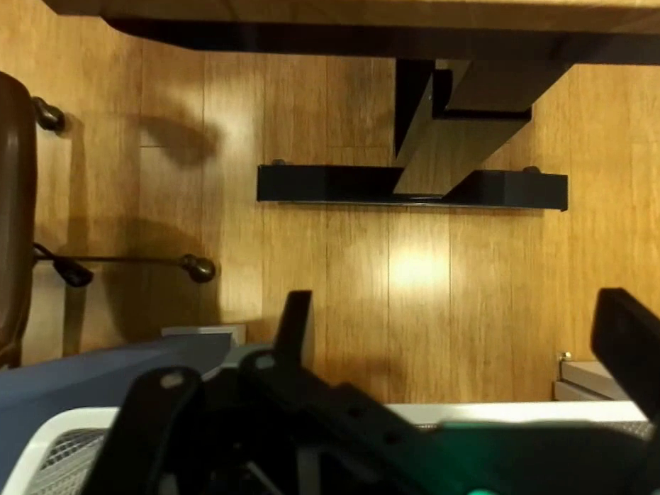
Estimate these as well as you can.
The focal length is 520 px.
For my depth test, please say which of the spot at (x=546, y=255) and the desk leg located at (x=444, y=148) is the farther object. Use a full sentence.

In this photo, of the spot at (x=546, y=255) and the desk leg located at (x=444, y=148), the more distant one is the spot at (x=546, y=255).

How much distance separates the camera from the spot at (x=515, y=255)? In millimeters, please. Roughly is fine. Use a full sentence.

The spot at (x=515, y=255) has a depth from the camera of 1100 millimeters.

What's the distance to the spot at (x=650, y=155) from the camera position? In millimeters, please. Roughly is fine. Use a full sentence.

The spot at (x=650, y=155) lies at roughly 1114 millimeters from the camera.

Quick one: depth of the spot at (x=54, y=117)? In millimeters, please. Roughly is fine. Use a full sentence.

Measured from the camera, the spot at (x=54, y=117) is 1134 millimeters away.

